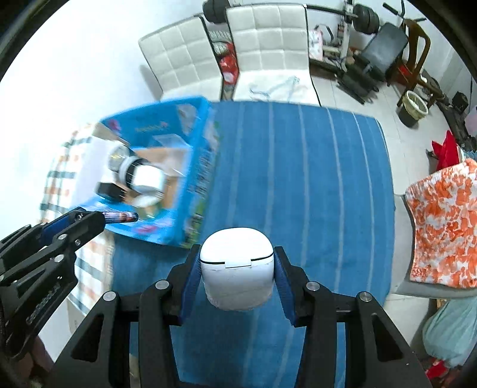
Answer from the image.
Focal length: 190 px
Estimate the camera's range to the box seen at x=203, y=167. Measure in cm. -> Estimated at 29.8 cm.
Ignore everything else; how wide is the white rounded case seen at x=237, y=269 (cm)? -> About 4.2 cm, judging by the image.
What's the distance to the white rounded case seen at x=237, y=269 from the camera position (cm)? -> Roughly 9.8 cm from the viewpoint.
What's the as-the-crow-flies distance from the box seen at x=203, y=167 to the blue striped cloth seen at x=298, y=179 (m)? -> 0.170 m
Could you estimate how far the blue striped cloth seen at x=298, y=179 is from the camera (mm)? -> Looks like 320 mm.
